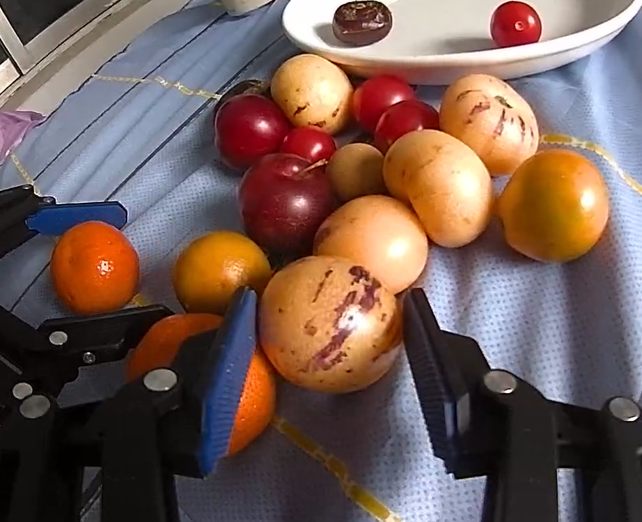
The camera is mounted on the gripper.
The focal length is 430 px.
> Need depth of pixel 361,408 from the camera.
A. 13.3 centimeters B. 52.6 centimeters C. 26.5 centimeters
A. 13.3 centimeters
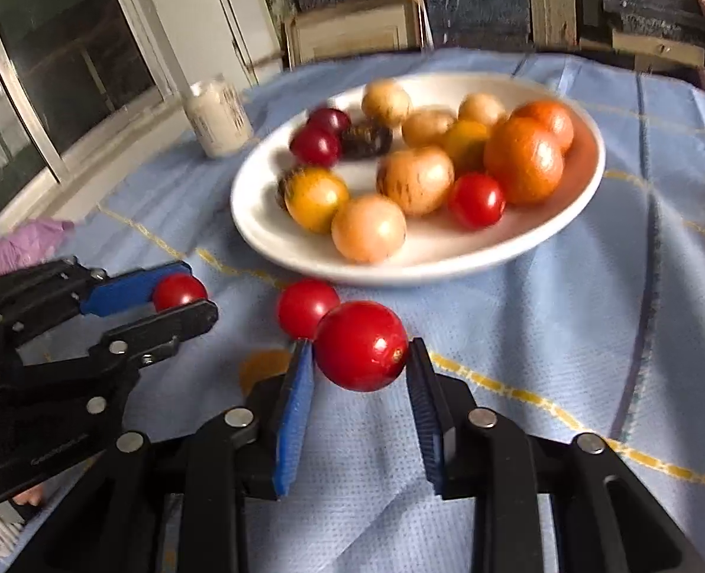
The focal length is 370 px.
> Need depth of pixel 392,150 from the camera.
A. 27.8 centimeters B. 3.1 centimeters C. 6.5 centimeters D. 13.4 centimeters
A. 27.8 centimeters
